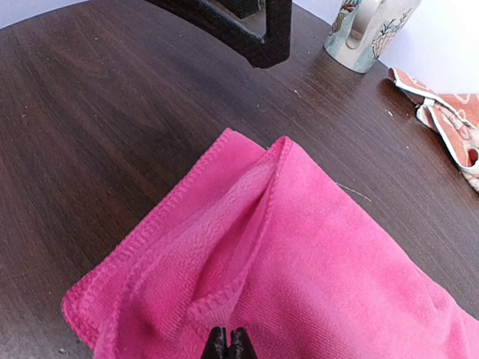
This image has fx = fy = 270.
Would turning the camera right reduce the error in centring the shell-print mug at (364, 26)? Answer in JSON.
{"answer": "yes"}
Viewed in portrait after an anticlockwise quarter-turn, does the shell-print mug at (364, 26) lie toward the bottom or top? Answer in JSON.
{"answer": "top"}
